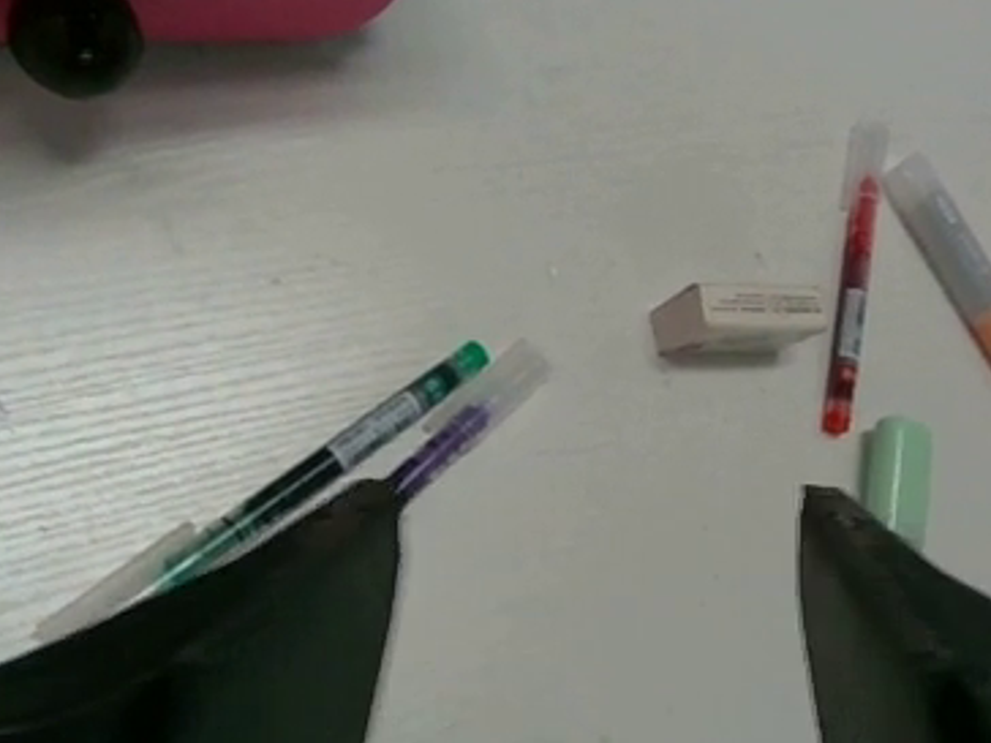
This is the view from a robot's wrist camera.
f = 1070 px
the round black knob @ (74,39) lateral side relative to the gripper ... left
remaining stroke from the jaw tips to the round black knob @ (74,39) (m) ... 0.14
